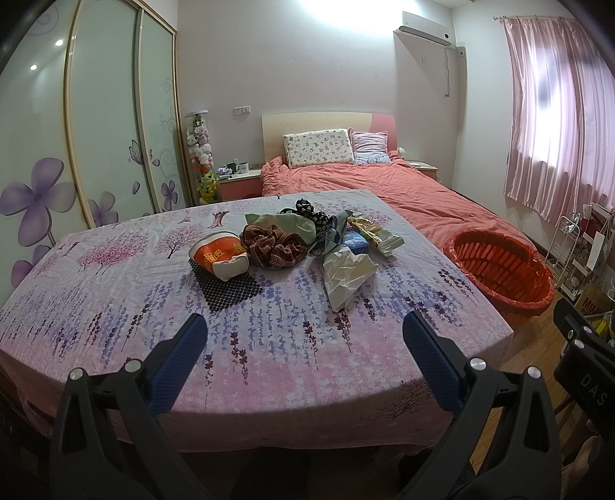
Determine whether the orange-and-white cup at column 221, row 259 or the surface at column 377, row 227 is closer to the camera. the orange-and-white cup at column 221, row 259
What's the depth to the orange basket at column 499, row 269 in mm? 459 mm
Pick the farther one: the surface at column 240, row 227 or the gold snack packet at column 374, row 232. the surface at column 240, row 227
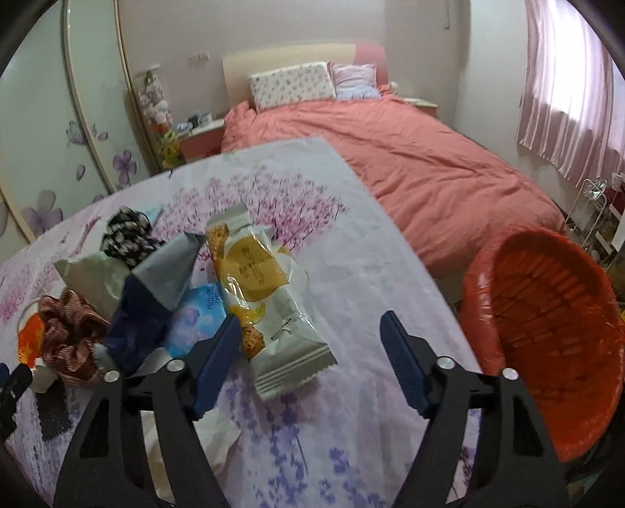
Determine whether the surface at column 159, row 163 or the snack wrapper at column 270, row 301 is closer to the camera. the snack wrapper at column 270, row 301
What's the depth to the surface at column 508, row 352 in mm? 289 mm
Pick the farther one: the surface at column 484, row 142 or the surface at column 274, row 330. the surface at column 484, row 142
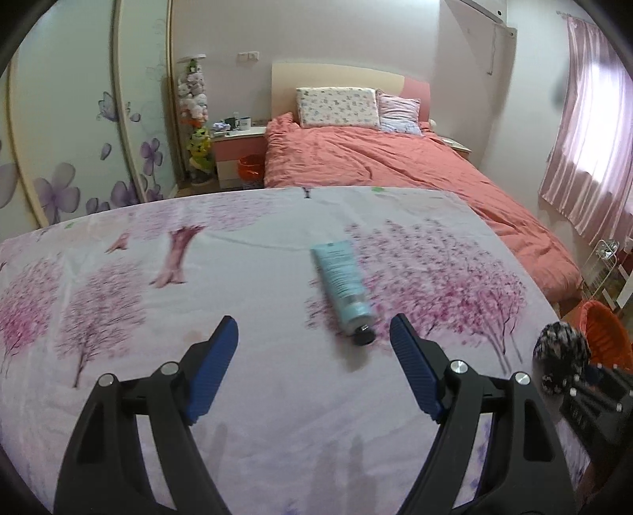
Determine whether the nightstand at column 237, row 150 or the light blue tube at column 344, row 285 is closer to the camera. the light blue tube
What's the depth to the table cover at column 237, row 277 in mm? 210 mm
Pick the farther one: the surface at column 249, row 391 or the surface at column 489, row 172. the surface at column 489, row 172
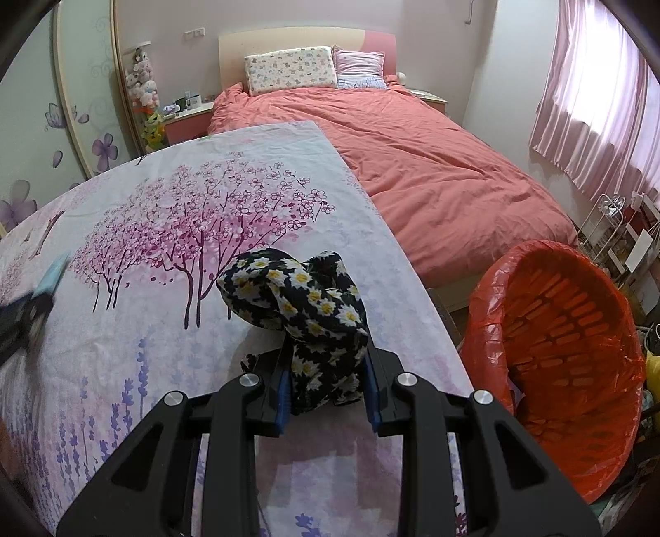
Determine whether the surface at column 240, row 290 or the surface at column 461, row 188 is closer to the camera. the surface at column 240, row 290
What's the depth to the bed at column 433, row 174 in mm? 746 mm
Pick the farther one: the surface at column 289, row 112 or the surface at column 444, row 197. the surface at column 289, row 112
